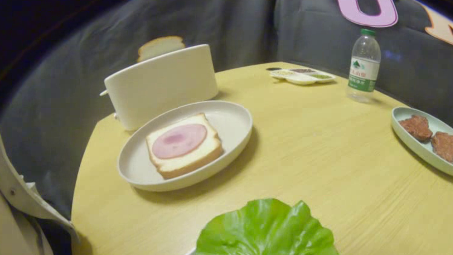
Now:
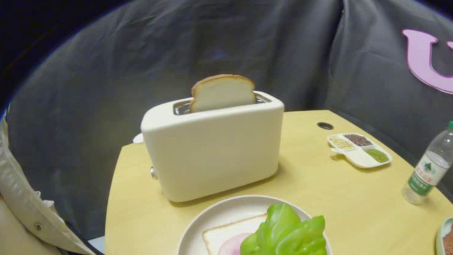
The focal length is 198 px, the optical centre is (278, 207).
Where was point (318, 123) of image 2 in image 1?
[267, 68]
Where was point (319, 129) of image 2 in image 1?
[267, 71]
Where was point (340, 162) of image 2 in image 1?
[283, 84]
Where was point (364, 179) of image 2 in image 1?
[307, 91]
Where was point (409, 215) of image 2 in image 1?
[357, 110]
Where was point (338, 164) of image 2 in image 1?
[280, 85]
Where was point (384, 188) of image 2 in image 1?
[327, 95]
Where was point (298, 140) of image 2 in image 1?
[245, 80]
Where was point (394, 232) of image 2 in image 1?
[338, 119]
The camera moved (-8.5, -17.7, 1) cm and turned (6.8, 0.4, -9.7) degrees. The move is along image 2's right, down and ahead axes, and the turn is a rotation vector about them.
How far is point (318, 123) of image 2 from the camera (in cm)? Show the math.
Match in image 1: (267, 68)
Lens distortion: too large to triangulate
Depth by eye: about 58.9 cm
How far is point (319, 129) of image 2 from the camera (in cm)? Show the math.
Match in image 1: (267, 71)
Lens distortion: too large to triangulate
Depth by eye: about 56.1 cm
